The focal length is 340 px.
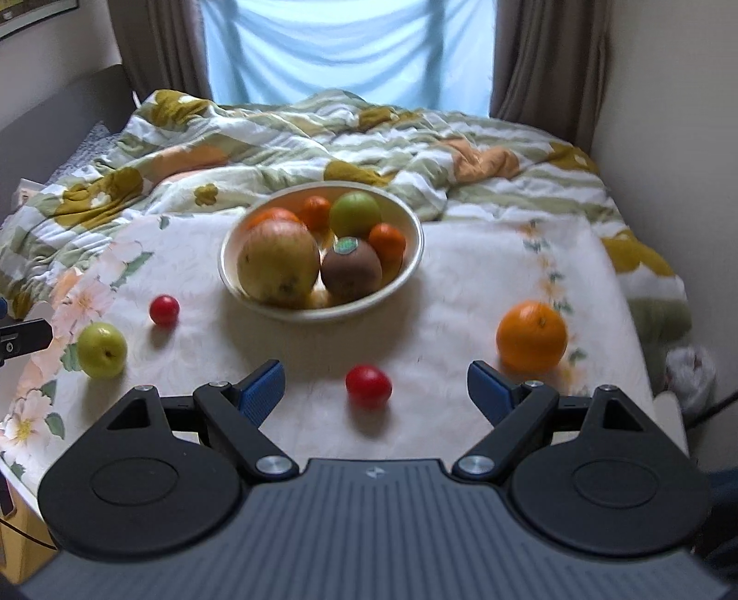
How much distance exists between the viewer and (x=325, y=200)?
35.6 centimetres

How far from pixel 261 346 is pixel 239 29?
155.0 centimetres

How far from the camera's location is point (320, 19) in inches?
43.54

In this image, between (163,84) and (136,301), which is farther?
(163,84)

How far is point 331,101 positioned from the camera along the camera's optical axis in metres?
1.105

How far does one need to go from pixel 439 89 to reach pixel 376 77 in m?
0.274

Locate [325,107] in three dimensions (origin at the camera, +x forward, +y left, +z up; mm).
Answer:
(1079, 166, 613)

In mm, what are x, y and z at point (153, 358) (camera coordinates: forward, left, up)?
(255, 195, -67)

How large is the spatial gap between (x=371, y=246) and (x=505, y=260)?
142 mm

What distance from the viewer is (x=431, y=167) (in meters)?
0.731

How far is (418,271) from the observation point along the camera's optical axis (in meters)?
0.326

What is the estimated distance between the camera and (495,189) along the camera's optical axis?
777 millimetres

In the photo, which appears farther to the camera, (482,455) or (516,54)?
(516,54)

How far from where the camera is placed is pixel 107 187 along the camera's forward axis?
30.35 inches

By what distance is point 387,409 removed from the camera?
232 millimetres

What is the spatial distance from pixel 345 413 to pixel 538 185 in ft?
2.524

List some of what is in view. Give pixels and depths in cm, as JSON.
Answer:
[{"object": "red tomato", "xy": [368, 386], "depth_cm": 22.2}, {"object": "orange", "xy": [532, 336], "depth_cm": 22.4}, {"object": "tabletop", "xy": [461, 286], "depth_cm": 31.1}]

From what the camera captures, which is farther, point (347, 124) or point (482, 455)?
point (347, 124)
